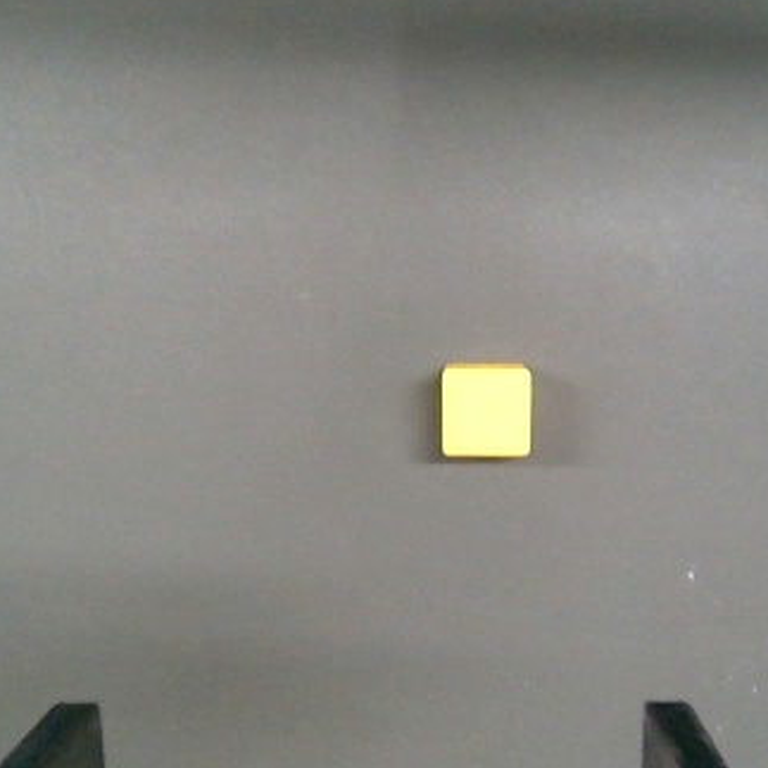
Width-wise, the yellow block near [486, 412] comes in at 0.055 m.
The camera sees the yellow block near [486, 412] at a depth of 0.521 m.
